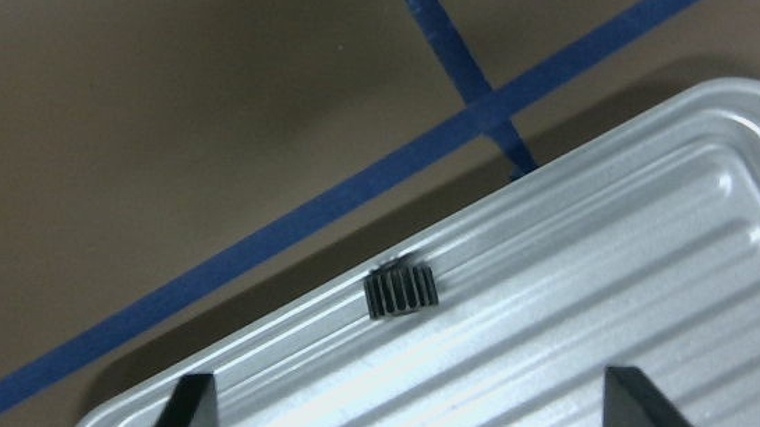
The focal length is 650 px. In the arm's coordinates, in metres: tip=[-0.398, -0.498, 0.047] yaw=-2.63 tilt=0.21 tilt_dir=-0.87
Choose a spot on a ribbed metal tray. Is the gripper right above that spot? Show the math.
Ribbed metal tray: pixel (644, 250)
Spot straight below the gripper: (402, 347)
Offset right in the image ≈ 0.078 m
Offset up in the image ≈ 0.030 m
Image right, in the arm's axes = (cos(yaw), sin(yaw)) = (cos(-2.63), sin(-2.63)) = (-0.872, -0.490)
Image up, in the arm's axes = (-sin(yaw), cos(yaw)) = (0.490, -0.872)
Move = offset right × image right + offset up × image up = 0.078 × (-0.872, -0.490) + 0.030 × (0.490, -0.872) = (-0.053, -0.064) m
New position = tip + move = (-0.398, -0.498) + (-0.053, -0.064) = (-0.451, -0.562) m
Length of the move = √((-0.053)² + (-0.064)²) = 0.083 m
Lined up (within 0.02 m)? 0.083 ≥ 0.02, so no
